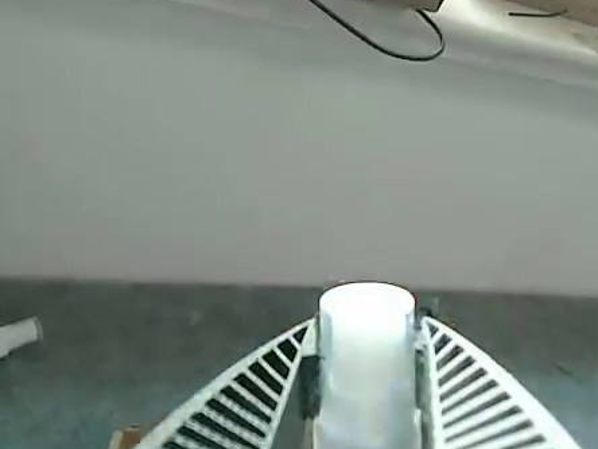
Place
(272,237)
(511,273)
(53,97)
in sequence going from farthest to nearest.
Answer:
(511,273) > (272,237) > (53,97)

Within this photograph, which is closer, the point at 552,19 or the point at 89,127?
the point at 89,127

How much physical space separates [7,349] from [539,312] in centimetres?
49.1

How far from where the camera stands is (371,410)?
0.415 ft

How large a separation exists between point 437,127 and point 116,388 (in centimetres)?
30.4

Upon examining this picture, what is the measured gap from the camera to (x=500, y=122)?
1.579 ft

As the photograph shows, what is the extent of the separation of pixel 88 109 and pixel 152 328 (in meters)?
0.172

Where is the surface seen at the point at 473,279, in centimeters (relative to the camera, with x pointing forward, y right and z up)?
(59.5, 17.4, -5.5)

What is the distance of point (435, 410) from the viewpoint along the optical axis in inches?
3.94

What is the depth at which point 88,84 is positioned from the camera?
39.5 centimetres

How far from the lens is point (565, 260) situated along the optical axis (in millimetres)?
610

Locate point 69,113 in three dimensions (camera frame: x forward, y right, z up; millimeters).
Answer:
(404, -146, 70)

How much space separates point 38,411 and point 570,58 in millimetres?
438

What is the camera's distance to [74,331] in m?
0.460

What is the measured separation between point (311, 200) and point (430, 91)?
0.124 m

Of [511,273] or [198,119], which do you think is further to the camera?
[511,273]

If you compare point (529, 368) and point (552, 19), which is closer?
point (552, 19)

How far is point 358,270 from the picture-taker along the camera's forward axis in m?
0.550

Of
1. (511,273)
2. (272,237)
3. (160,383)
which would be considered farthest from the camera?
(511,273)

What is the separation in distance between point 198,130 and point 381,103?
13.3 cm

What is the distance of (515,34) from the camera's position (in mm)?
422

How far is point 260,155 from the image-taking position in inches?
17.88

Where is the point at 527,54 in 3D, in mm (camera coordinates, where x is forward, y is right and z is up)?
(424, 160, 119)
